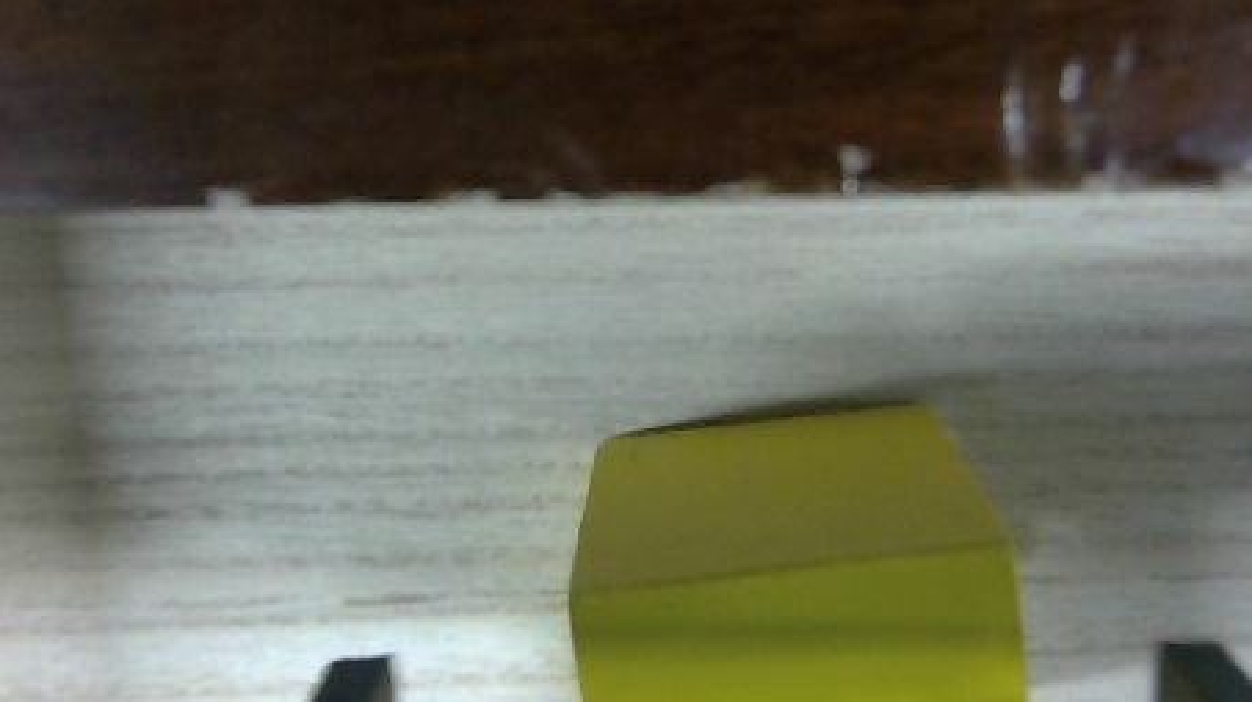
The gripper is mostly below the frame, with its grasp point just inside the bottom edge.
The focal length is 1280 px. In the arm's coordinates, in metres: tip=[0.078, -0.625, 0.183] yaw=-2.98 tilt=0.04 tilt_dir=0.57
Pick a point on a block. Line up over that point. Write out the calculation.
Block: pixel (800, 664)
Where the gripper would land: (767, 681)
Gap right in the picture ≈ 0.003 m
Gap up in the picture ≈ 0.016 m
Picture right, in the arm's axes = (cos(yaw), sin(yaw)) = (cos(-2.98), sin(-2.98)) = (-0.987, -0.161)
Picture up, in the arm's axes = (-sin(yaw), cos(yaw)) = (0.161, -0.987)
Move = gap right × picture right + gap up × picture up = 0.003 × (-0.987, -0.161) + 0.016 × (0.161, -0.987) = (0.000, -0.016) m
Goal = tip + move = (0.078, -0.625) + (0.000, -0.016) = (0.078, -0.641) m
Length of the move = √(0.000² + (-0.016)²) = 0.016 m
Lined up before the move (within 0.02 m)? 0.016 < 0.02, so yes
